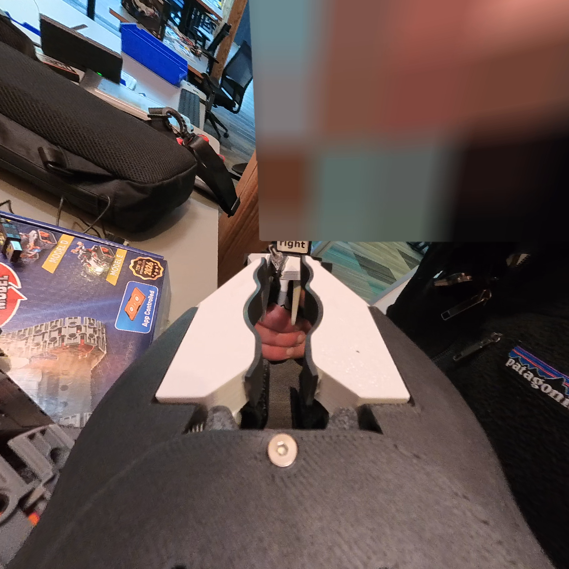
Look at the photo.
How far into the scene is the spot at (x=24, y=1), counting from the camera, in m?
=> The depth is 0.911 metres.
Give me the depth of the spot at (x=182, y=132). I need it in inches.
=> Estimated at 15.4 inches.
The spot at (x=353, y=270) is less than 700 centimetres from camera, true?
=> yes
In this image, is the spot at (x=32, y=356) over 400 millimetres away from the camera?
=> no
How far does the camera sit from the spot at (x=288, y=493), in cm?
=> Maybe 4.3 centimetres.
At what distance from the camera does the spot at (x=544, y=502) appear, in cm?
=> 15.2 centimetres from the camera.
